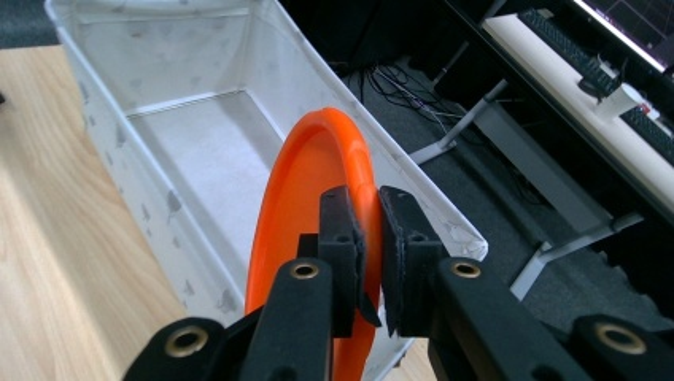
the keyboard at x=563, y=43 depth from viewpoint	50.6in
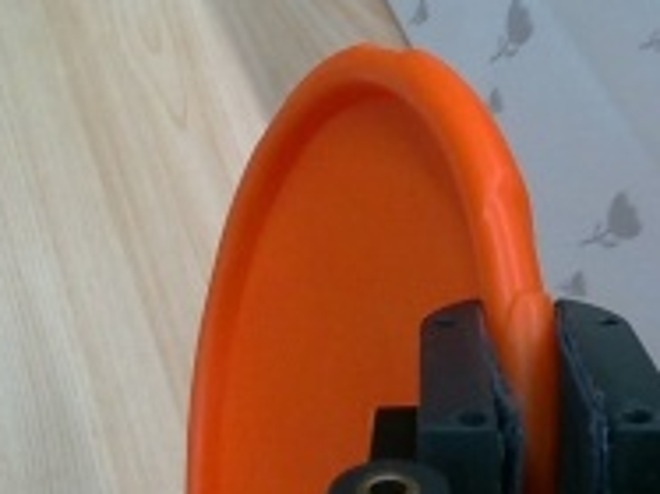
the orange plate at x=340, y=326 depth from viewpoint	7.6in
